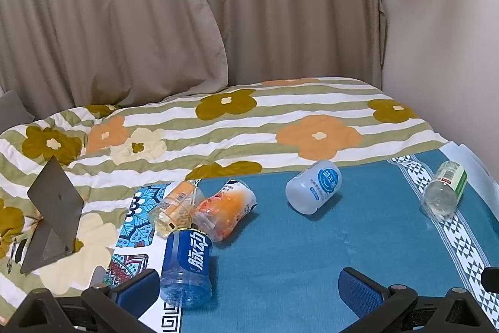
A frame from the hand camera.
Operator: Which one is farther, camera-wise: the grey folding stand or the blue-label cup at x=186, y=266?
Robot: the grey folding stand
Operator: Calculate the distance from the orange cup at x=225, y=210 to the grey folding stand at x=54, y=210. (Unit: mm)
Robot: 557 mm
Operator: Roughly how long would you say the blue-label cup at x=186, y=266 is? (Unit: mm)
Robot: 101 mm
